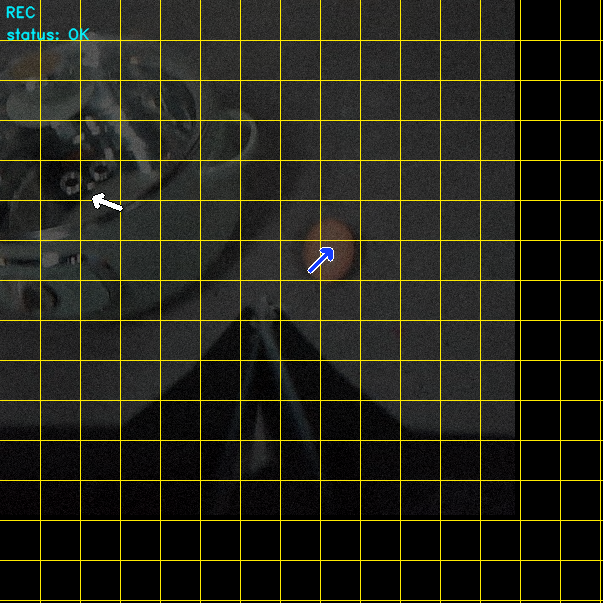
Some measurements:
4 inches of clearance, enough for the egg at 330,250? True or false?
true
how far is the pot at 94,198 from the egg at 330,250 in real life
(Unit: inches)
9.4 inches
